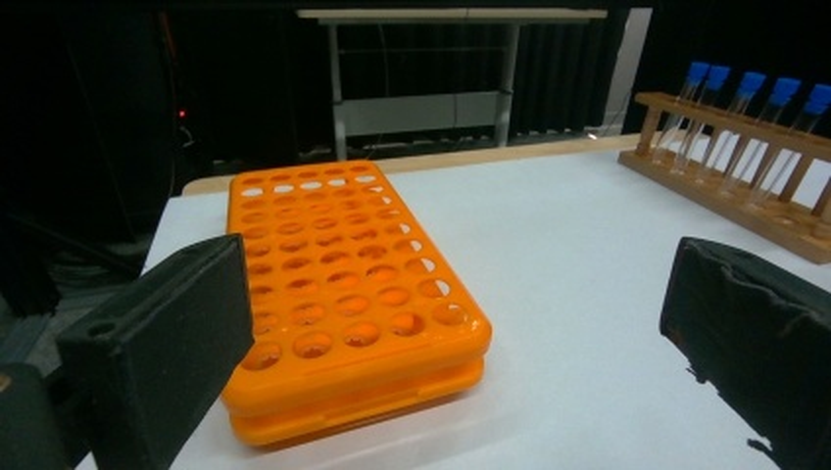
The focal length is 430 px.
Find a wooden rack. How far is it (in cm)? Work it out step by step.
Location: (792, 224)
Edge pixels: (723, 215), (749, 119)
Size in the image = √((749 − 723)² + (215 − 119)²) = 99 px
Actual size ≈ 9.2 cm
Depth = focal length × actual size / size in the image = 430 × 9.2 / 99 = 40.0 cm
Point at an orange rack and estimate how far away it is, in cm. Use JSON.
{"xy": [373, 326], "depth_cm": 20.6}
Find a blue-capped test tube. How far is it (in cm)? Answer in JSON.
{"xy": [786, 87], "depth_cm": 36.6}
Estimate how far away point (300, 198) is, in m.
0.33
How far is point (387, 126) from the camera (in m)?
1.84
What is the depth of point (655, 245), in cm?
36.5
